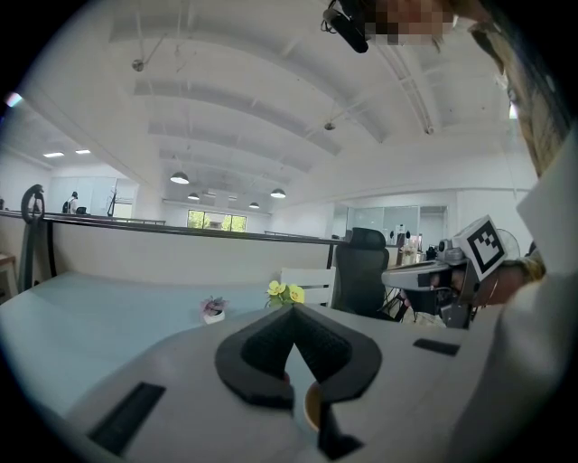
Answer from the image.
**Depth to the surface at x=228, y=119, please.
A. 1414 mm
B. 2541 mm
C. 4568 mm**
B. 2541 mm

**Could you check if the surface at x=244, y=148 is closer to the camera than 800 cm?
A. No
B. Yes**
B. Yes

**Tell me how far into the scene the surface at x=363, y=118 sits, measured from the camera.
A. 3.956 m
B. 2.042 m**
B. 2.042 m

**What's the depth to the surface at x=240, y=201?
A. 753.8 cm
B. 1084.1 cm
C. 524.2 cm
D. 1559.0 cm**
C. 524.2 cm

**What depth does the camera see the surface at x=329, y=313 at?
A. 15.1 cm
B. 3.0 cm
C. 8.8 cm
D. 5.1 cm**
C. 8.8 cm

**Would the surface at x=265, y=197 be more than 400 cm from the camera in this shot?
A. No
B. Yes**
B. Yes

